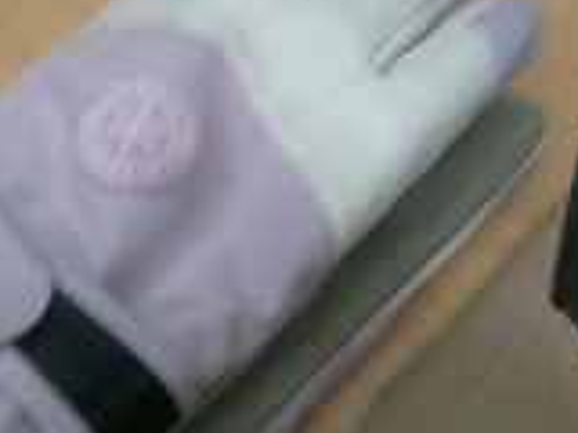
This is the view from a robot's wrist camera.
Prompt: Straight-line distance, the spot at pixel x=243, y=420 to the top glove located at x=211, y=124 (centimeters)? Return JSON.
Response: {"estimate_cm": 7.1}

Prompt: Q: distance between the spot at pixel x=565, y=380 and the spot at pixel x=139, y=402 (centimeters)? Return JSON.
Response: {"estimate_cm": 11.6}

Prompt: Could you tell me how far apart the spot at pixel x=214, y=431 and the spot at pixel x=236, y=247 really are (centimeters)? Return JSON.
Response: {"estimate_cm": 4.6}

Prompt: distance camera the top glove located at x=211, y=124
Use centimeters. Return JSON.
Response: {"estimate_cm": 18.2}

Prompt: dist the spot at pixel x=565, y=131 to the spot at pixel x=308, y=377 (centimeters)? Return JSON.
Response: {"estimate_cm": 12.6}

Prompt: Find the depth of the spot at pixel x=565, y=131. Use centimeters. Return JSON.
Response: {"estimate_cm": 26.7}

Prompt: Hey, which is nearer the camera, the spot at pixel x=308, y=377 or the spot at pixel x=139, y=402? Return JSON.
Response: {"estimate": "spot at pixel x=139, y=402"}

